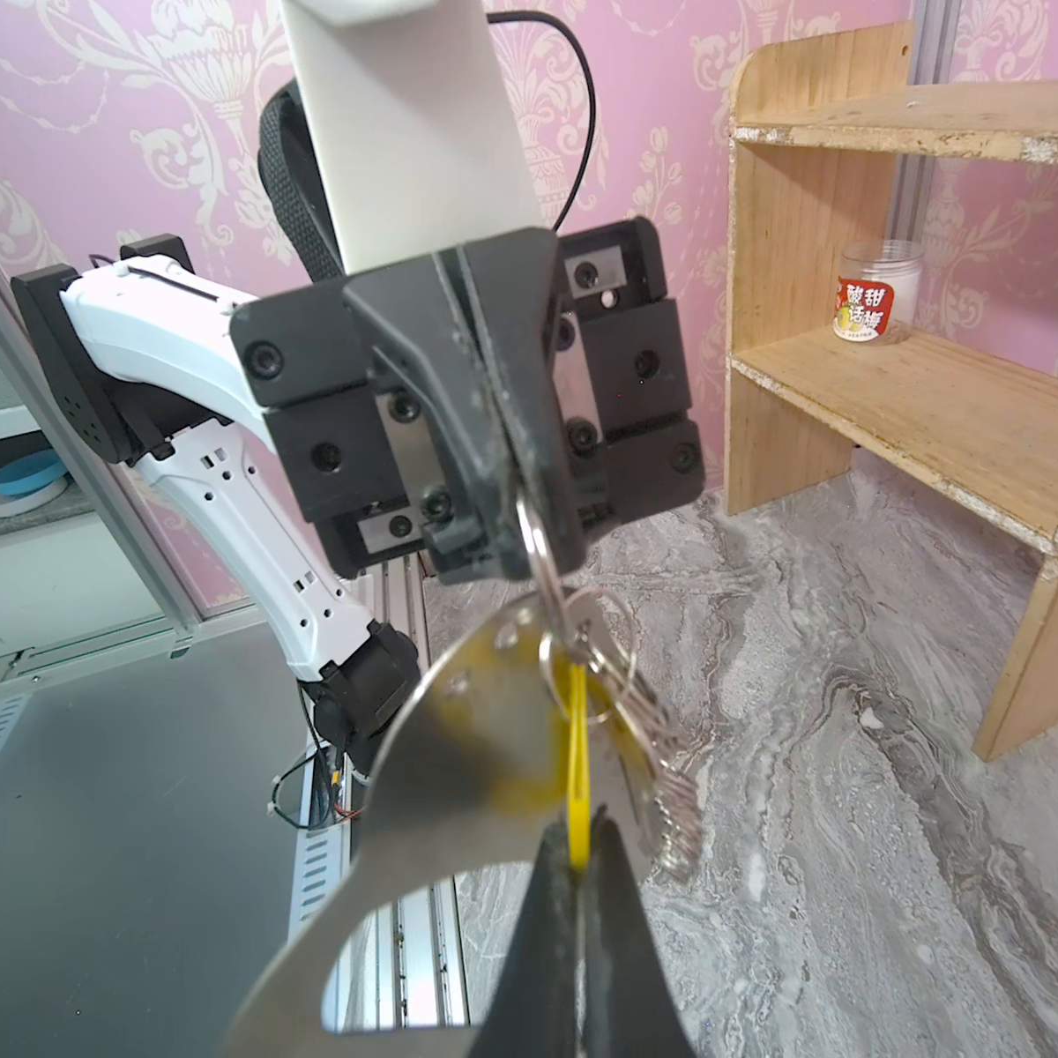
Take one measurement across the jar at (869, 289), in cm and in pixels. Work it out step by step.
Actual size ≈ 8.2 cm
Opposite edges: (838, 287), (918, 294)
Size in the image = √((918 - 838)² + (294 - 287)²) = 80 px
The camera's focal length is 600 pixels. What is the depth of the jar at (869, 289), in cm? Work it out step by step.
Depth = focal length × actual size / size in the image = 600 × 8.2 / 80 = 61.5 cm
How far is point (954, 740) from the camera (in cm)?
51.9
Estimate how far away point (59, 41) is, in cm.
50.3
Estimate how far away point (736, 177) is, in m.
0.580
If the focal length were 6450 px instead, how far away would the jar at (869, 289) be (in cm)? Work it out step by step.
Depth = focal length × actual size / size in the image = 6450 × 8.2 / 80 = 661.1 cm
